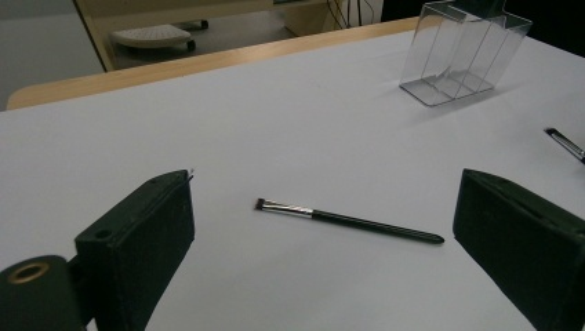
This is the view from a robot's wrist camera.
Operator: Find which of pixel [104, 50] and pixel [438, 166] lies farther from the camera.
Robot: pixel [104, 50]
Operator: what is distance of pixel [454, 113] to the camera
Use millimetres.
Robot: 355
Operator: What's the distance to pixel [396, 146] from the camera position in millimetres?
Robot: 307
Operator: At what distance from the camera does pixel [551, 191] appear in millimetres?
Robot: 271
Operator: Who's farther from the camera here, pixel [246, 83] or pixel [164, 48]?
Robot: pixel [164, 48]
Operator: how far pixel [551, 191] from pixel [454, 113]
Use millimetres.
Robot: 127
